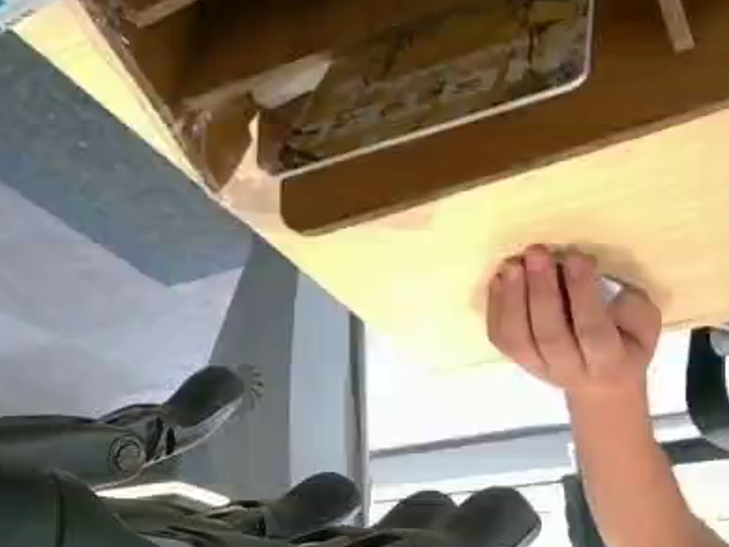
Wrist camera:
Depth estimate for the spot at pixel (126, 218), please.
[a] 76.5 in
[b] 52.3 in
[a]
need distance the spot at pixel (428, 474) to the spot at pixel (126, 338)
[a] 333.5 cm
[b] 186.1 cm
[b]
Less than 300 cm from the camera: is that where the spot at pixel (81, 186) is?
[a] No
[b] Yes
[b]
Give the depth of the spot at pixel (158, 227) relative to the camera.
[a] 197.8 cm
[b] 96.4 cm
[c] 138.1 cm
[a]
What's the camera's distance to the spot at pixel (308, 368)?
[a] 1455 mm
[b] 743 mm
[a]
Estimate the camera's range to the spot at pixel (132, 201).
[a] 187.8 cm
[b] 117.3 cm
[a]
